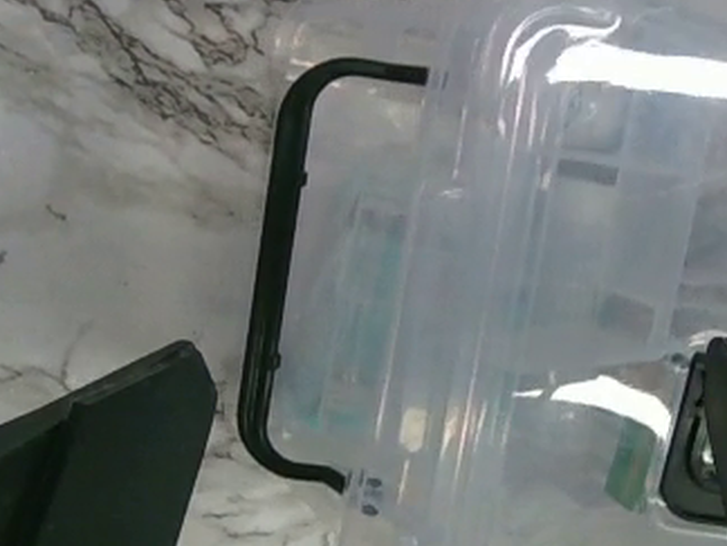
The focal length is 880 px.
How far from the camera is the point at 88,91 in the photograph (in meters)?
0.261

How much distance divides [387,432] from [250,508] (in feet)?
0.458

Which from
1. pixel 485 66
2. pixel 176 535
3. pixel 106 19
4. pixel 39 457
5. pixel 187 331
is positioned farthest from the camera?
pixel 187 331

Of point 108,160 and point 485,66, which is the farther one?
point 108,160

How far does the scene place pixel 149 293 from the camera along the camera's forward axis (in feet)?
0.936

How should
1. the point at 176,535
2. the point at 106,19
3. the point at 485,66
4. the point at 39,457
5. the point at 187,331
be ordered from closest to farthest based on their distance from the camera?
the point at 39,457 → the point at 176,535 → the point at 485,66 → the point at 106,19 → the point at 187,331

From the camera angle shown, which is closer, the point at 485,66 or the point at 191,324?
the point at 485,66

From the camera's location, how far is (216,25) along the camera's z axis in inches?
10.84

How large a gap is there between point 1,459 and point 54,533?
0.036ft

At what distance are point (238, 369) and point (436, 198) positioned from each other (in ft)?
0.465

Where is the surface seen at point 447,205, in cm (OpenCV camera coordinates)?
(1.8, -1.4, 18.7)

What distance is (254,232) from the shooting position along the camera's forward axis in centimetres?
29.9

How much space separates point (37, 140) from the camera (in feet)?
0.846

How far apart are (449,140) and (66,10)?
0.419 ft

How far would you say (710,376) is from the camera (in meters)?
0.140

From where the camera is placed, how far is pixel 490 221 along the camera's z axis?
7.30 inches

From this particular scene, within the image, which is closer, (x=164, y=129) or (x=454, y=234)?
(x=454, y=234)

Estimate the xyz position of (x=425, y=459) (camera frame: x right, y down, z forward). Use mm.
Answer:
(14, 42, 199)

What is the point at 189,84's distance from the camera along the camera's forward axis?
0.276m

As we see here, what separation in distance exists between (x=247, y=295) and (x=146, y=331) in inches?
1.35

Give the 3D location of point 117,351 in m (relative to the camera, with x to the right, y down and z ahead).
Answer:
(-0.074, 0.024, 0.285)

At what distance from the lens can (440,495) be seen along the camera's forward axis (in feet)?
0.660

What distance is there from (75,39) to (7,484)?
0.188 metres
